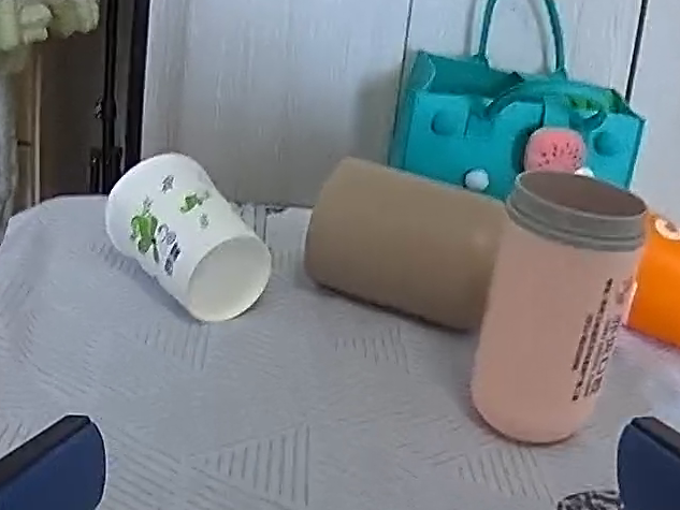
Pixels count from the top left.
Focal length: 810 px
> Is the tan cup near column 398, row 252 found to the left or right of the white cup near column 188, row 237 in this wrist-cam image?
right
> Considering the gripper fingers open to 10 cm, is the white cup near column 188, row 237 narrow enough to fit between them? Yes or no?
yes
